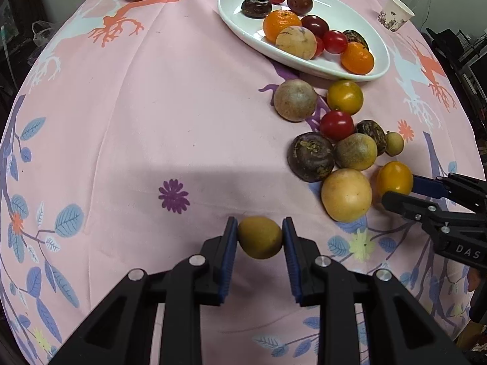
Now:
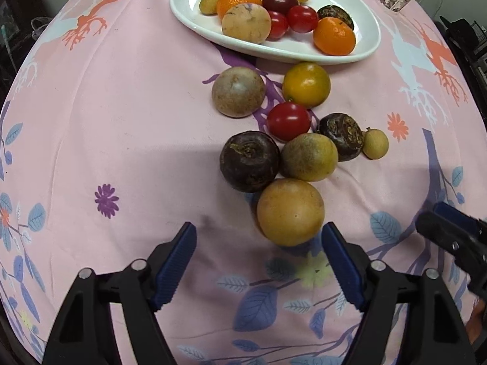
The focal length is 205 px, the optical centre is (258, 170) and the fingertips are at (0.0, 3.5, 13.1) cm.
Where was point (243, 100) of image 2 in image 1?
[306, 107]
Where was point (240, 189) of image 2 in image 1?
[307, 179]
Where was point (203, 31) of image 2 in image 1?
[262, 45]
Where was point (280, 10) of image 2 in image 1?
[317, 33]
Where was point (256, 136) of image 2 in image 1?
[317, 136]
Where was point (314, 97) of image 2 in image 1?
[353, 107]
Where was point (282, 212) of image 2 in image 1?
[347, 192]
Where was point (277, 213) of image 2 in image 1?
[343, 194]
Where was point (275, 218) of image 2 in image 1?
[342, 197]
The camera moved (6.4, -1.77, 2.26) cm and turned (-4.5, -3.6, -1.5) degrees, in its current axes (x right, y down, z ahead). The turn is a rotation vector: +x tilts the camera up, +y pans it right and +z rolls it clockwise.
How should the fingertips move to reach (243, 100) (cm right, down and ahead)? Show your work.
Match in image 1: (306, 107)
Lens distortion: small
With the camera's turn undone = (306, 107) rotated by (4.5, 3.6, 1.5) degrees = (323, 89)
Disparity in x = 323 - 243 = 80 px
Pixels from centre = 323 - 258 = 65 px
Depth = (focal length × move right - pixels from centre × move ahead) / disparity = (205 × 6.4 - 65 × 2.26) / 80 = (1312 - 146.9) / 80 = 1165.1 / 80 = 14.6 cm
Right of the camera ≈ -1.1 cm
Down from the camera ≈ -5.2 cm
From the fingertips = (right, down, depth) - fingertips = (-1.1, -5.2, 14.6) - (0.0, 3.5, 13.1) = (-1.1, -8.7, 1.5) cm
Would closing now pinch that exact spot? no
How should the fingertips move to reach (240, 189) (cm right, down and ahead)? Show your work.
Match in image 1: (307, 179)
Lens distortion: small
With the camera's turn undone = (307, 179) rotated by (4.5, 3.6, 1.5) degrees = (321, 164)
Disparity in x = 321 - 240 = 81 px
Pixels from centre = 321 - 258 = 63 px
Depth = (focal length × move right - pixels from centre × move ahead) / disparity = (205 × 6.4 - 63 × 2.26) / 81 = (1312 - 142.38) / 81 = 1169.62 / 81 = 14.4 cm
Right of the camera = (x - centre x) × depth / focal length = (240 - 258) × 14.4 / 205 = -1.3 cm
Down from the camera = (y - centre y) × depth / focal length = (189 - 170) × 14.4 / 205 = 1.3 cm
From the fingertips = (right, down, depth) - fingertips = (-1.3, 1.3, 14.4) - (0.0, 3.5, 13.1) = (-1.3, -2.2, 1.3) cm
Would closing now pinch that exact spot? no
